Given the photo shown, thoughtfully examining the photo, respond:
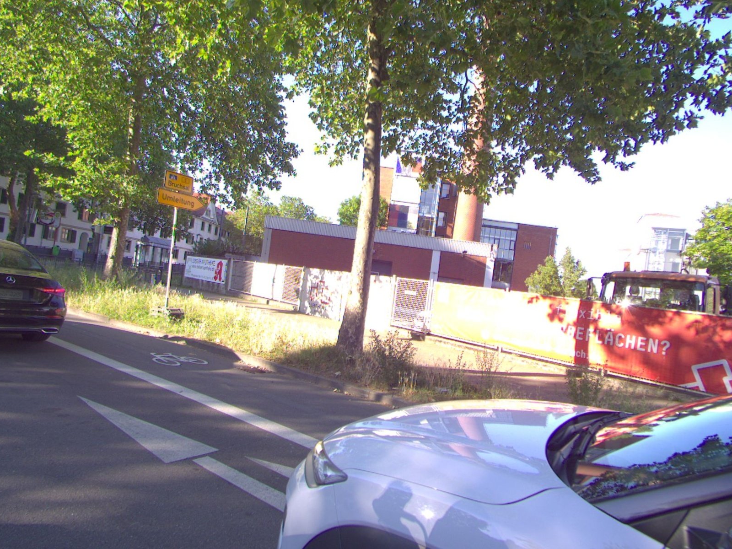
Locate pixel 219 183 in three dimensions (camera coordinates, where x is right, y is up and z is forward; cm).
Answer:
(-677, 403, 2104)

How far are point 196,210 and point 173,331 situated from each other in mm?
3284

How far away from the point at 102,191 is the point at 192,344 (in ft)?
28.2

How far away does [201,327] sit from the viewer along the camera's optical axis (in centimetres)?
912

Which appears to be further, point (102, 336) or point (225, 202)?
point (225, 202)

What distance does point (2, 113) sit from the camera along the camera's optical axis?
1175 inches

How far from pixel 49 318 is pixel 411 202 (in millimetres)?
49954

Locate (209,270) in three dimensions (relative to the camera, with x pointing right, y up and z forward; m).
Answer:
(-8.68, 0.21, 25.25)

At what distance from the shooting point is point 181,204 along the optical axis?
11.0m

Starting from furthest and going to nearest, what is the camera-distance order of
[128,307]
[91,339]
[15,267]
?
[128,307], [91,339], [15,267]

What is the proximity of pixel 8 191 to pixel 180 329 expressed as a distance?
42.6m

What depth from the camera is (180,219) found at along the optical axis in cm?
5769

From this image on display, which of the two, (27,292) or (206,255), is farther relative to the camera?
(206,255)

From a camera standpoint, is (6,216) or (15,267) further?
(6,216)

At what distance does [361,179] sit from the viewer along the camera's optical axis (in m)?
7.90

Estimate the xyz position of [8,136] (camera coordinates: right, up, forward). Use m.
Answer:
(-21.39, 7.98, 27.59)

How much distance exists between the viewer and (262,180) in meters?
20.3

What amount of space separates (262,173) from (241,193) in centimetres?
173

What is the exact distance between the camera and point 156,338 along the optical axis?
9.21 m

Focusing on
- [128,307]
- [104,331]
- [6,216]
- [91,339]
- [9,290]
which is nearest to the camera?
[9,290]

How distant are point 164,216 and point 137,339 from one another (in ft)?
173

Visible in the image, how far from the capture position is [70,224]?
187 feet

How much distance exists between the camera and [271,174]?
1848 centimetres
